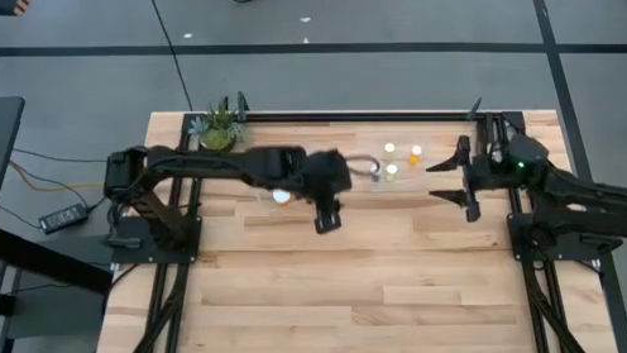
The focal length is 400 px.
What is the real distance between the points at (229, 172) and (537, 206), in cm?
69.5
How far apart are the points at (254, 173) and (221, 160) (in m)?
0.06
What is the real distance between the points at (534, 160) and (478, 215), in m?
0.15
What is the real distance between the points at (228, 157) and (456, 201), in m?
0.48
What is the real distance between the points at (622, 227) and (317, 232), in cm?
61.0
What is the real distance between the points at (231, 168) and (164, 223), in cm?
29.2
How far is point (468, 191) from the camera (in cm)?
84.7
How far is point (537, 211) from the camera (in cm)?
92.9
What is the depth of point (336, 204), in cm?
86.3
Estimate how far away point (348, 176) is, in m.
0.82
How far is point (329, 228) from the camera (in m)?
0.82
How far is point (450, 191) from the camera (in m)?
0.85
